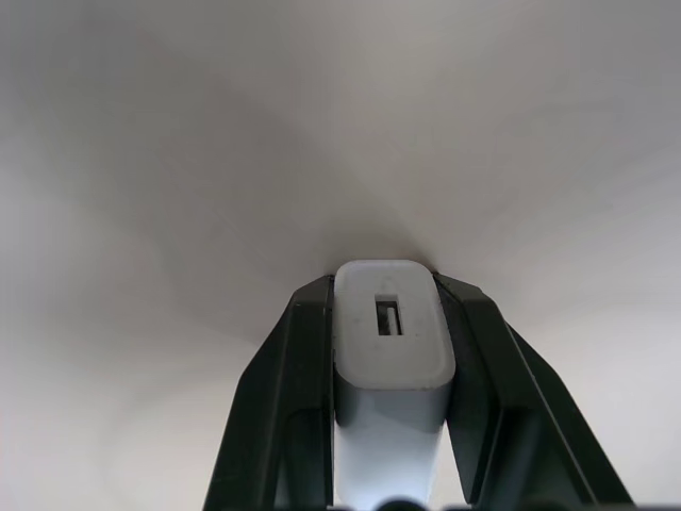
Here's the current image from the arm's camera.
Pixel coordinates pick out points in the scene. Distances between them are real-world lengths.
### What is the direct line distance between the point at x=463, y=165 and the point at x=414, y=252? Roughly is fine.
~2 cm

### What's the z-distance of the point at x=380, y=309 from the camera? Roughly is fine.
~8 cm

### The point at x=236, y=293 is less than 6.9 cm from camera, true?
no

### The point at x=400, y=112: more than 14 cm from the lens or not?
no

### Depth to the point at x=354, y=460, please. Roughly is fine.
~8 cm

